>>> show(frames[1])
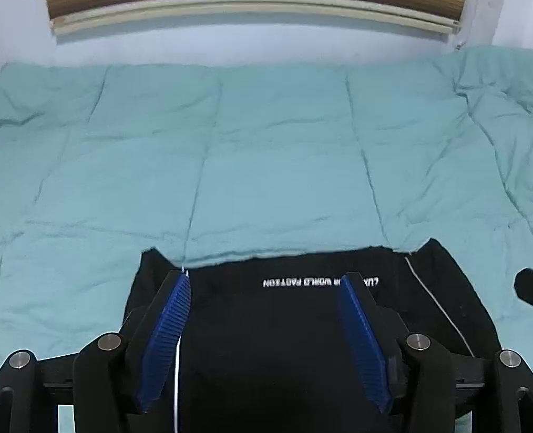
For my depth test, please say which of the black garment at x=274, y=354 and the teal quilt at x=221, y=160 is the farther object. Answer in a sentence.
The teal quilt is farther.
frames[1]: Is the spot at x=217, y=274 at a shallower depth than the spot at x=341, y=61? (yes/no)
yes
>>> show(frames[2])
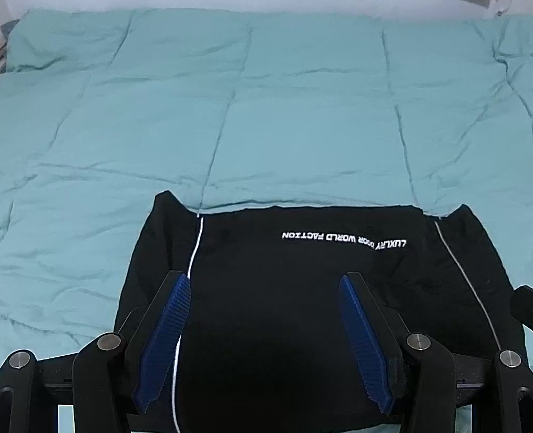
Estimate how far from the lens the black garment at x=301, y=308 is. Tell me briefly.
0.405 meters, roughly.
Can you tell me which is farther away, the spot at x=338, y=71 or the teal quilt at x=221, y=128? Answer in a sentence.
The spot at x=338, y=71 is further away.
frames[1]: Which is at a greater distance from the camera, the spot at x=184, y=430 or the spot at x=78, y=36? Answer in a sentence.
That's the spot at x=78, y=36.
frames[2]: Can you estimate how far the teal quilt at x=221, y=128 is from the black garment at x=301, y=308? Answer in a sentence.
It comes to 0.390 meters.
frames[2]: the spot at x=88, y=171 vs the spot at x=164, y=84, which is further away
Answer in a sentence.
The spot at x=164, y=84 is deeper.
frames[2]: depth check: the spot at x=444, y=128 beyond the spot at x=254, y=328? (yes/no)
yes
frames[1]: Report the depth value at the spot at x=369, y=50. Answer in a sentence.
It's about 0.960 meters away.
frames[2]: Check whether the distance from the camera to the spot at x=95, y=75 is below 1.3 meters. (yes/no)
yes
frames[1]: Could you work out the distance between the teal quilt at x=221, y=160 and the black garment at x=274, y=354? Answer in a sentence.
That's roughly 0.450 meters.
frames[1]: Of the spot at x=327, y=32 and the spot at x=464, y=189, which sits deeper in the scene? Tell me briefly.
the spot at x=327, y=32
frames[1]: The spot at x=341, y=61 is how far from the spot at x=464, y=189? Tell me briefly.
About 0.604 meters, straight-line.
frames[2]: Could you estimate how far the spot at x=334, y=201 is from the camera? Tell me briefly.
Somewhere near 0.560 meters.
